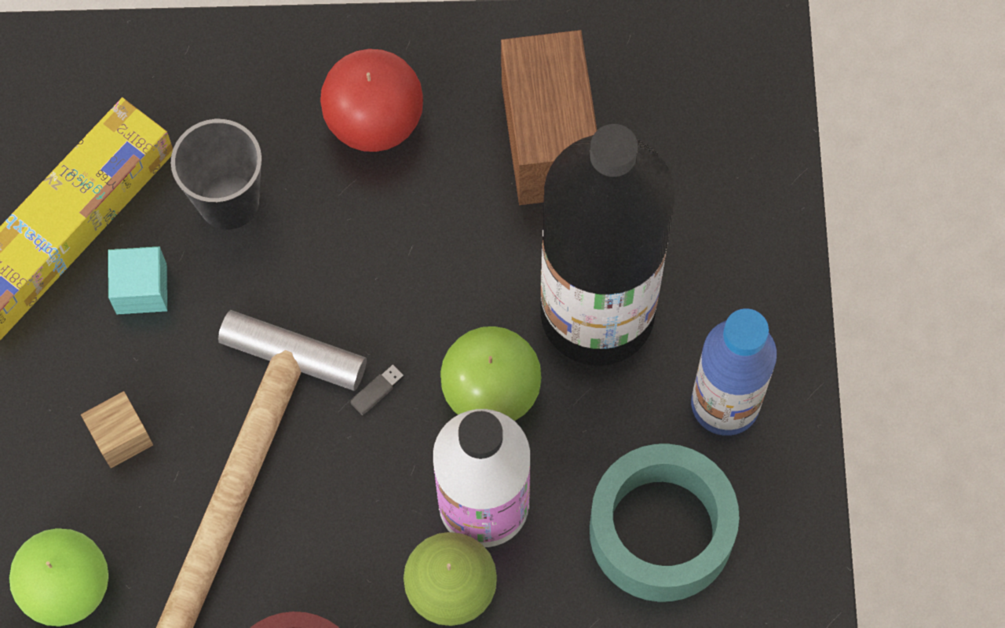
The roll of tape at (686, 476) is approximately 0.3 feet in width.
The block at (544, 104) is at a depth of 5.6 feet.
